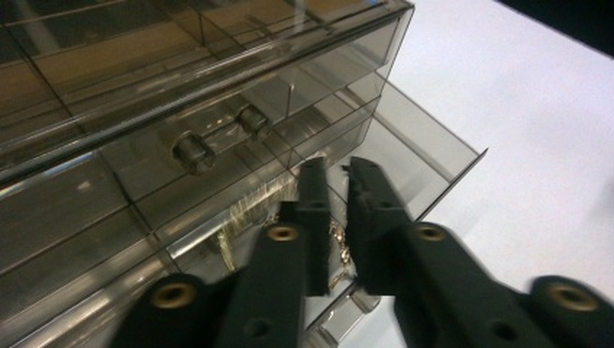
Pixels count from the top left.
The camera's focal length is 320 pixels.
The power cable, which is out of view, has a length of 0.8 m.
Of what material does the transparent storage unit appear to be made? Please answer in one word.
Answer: Plastic
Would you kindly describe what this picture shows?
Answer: A dark robotic gripper is positioned over an open drawer of a clear storage unit that holds shiny gold-coloured items, with a plain white surface to the right.
Which one is deeper in the image, the spot at (575,103) or the spot at (341,42)?
Answer: I think the spot at (575,103).
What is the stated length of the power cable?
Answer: 0.8 m
How far away does the spot at (555,84) sit from the point where this was shot?
Answer: That's 0.327 meters.
Is the spot at (565,228) nearer the camera than the round knob seen at (191,148) is?
Answer: no
How far back from the lens is the spot at (188,187)?
Answer: 0.124 meters from the camera.
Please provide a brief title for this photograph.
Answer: Gripper Reaching Into an Open Drawer
